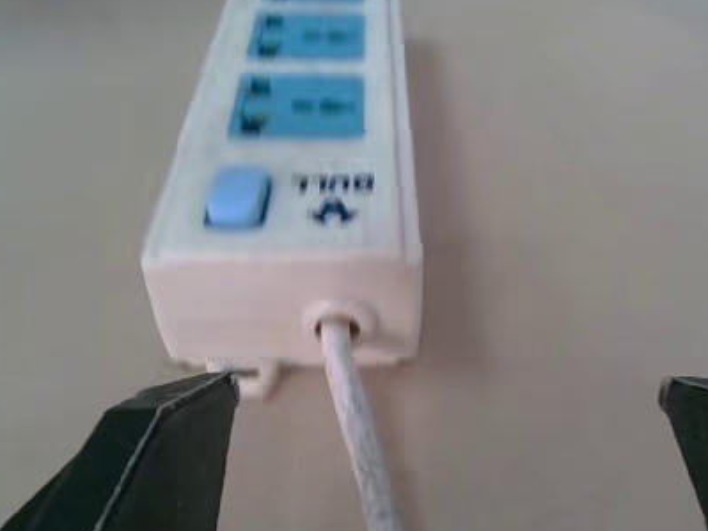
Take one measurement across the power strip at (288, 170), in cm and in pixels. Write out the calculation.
True size ≈ 5.7 cm
Edges: (167, 181), (413, 160)
Size in the image = √((413 − 167)² + (181 − 160)²) = 247 px
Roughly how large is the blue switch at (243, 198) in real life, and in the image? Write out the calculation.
True size ≈ 1.3 cm
Edges: (206, 198), (268, 198)
Size in the image = 268 − 206 = 62 px
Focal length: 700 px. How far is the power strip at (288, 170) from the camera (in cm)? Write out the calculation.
Depth = focal length × true size ÷ size in the image = 700 × 5.7 ÷ 247 = 16.2 cm
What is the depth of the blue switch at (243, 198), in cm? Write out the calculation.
Depth = focal length × true size ÷ size in the image = 700 × 1.3 ÷ 62 = 14.7 cm
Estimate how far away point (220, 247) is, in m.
0.143
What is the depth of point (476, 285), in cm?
19.2
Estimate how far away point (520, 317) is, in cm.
18.5
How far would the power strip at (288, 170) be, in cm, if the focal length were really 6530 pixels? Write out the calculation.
Depth = focal length × true size ÷ size in the image = 6530 × 5.7 ÷ 247 = 150.7 cm
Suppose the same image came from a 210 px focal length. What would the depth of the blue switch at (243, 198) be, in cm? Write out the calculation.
Depth = focal length × true size ÷ size in the image = 210 × 1.3 ÷ 62 = 4.4 cm
